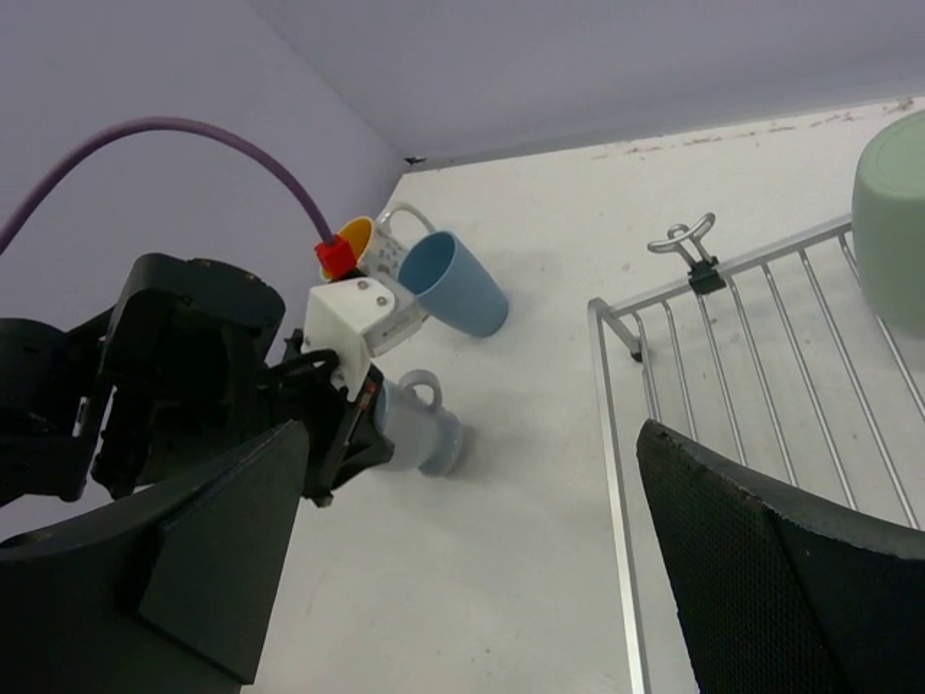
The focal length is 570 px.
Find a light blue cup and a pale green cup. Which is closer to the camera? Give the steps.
Light blue cup: pixel (467, 302), depth ~ 55.3 cm
Pale green cup: pixel (888, 206), depth ~ 25.6 cm
Compare the depths: 25.6 < 55.3
Answer: pale green cup
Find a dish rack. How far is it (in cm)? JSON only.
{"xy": [769, 362], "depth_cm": 40.7}
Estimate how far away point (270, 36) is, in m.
0.772
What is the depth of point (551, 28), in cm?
57.0
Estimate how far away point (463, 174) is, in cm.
79.0
